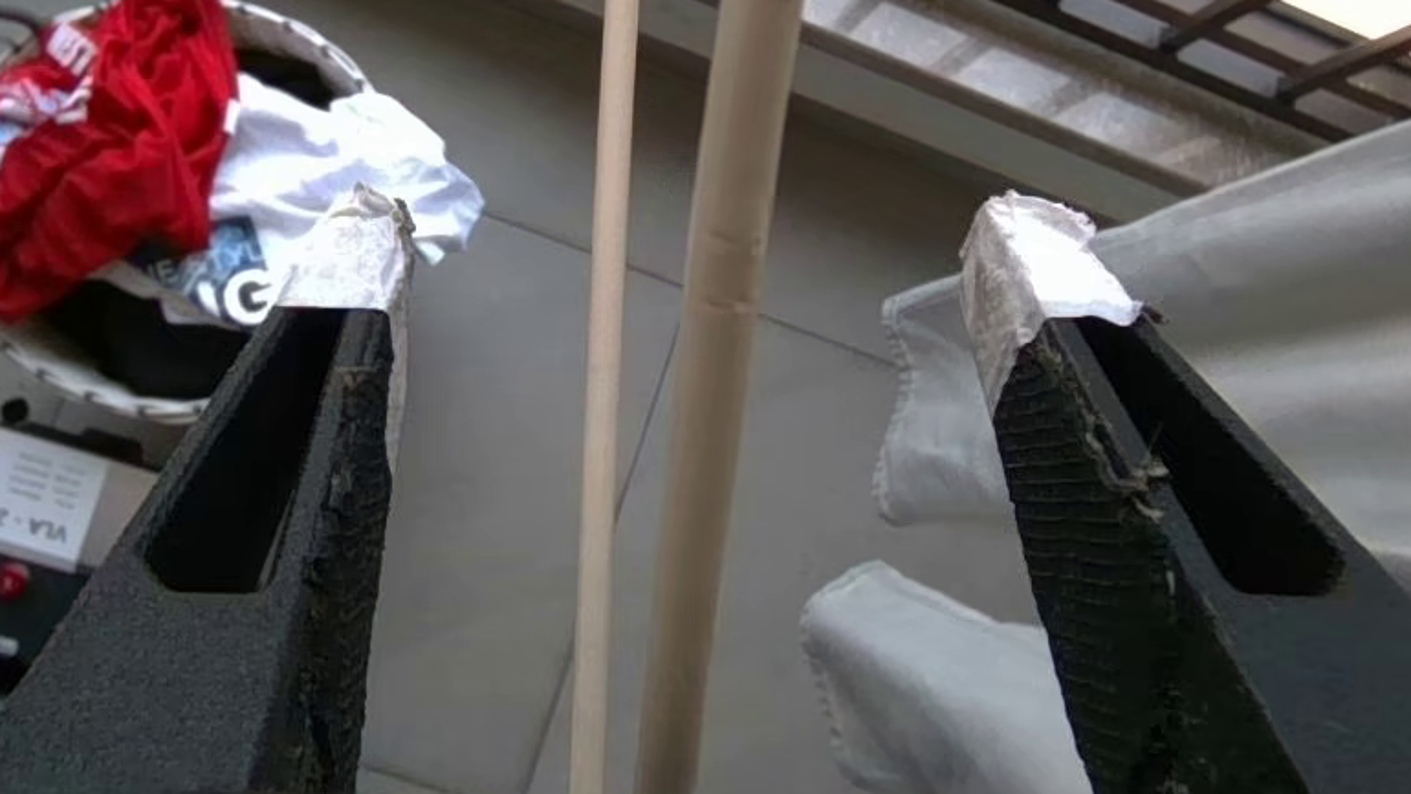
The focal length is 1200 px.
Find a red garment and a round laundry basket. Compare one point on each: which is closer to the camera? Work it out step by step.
Red garment: at (107, 171), depth ≈ 86.0 cm
Round laundry basket: at (294, 61), depth ≈ 102.6 cm
Comparison: 86.0 < 102.6
Answer: red garment
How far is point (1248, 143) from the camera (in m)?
1.151
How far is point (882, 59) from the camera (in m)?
1.121
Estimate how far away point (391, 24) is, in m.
1.338
